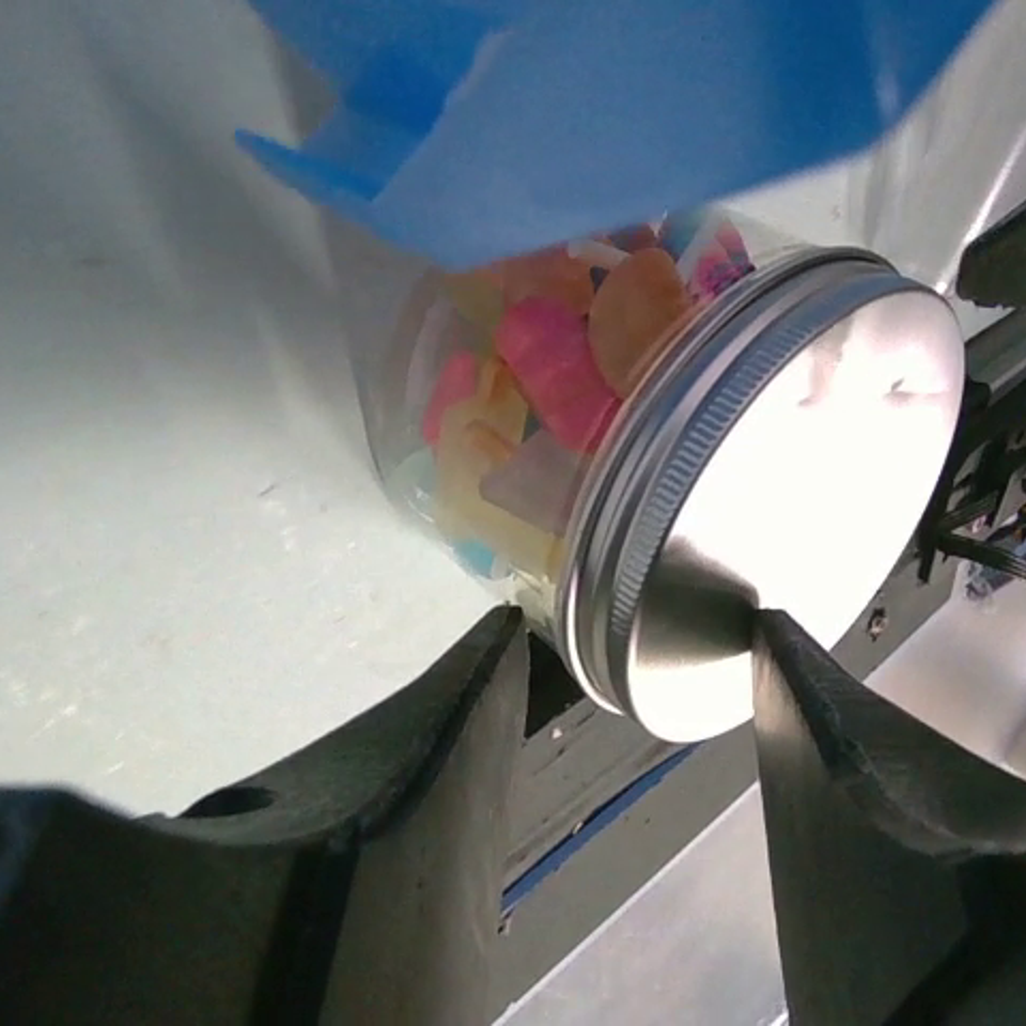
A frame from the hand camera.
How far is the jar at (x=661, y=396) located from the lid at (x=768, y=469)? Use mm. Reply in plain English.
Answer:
19 mm
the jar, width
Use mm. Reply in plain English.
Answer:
It measures about 96 mm.
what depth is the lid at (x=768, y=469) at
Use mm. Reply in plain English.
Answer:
Around 127 mm.
